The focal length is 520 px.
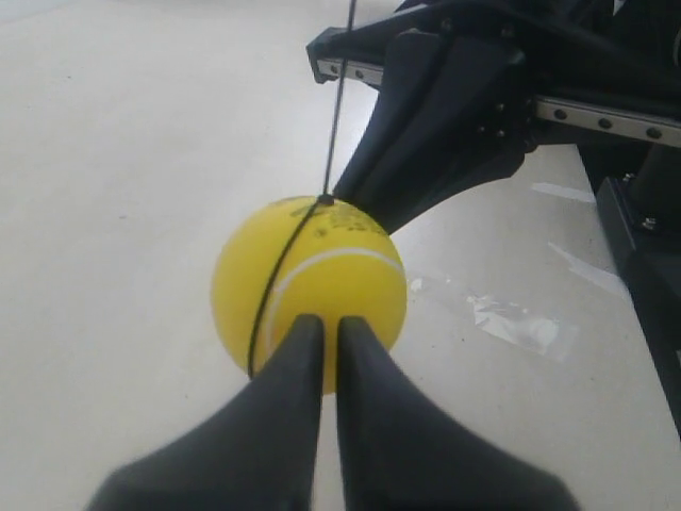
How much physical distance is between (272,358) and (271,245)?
4.3 centimetres

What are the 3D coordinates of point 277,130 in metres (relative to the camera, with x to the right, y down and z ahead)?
(-0.058, -0.096, 0.495)

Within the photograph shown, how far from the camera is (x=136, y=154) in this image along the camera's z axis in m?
0.43

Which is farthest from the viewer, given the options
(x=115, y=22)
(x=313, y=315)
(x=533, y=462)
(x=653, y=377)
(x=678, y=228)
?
(x=115, y=22)

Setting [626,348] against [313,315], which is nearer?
[313,315]

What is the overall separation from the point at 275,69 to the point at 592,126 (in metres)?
0.52

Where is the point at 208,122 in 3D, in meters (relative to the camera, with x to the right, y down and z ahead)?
(-0.122, -0.102, 0.491)

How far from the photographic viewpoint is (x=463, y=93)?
0.16 meters

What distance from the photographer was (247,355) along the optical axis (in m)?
0.13

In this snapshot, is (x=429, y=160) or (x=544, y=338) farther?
(x=544, y=338)

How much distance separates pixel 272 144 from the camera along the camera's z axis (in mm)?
471

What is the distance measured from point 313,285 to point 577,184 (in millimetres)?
416

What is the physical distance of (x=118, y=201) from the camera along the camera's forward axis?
0.37 meters

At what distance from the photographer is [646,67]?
15.5cm

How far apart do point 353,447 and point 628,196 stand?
40.5cm

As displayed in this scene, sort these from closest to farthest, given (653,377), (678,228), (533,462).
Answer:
(533,462)
(653,377)
(678,228)

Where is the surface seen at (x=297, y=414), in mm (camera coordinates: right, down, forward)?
(-6, 26, 75)

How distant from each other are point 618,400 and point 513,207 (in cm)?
18.8

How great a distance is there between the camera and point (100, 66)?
57.4 centimetres

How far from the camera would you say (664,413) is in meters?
0.27

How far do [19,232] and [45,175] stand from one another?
0.236 feet

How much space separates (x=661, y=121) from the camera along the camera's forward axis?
6.13 inches

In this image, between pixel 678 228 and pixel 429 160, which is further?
pixel 678 228
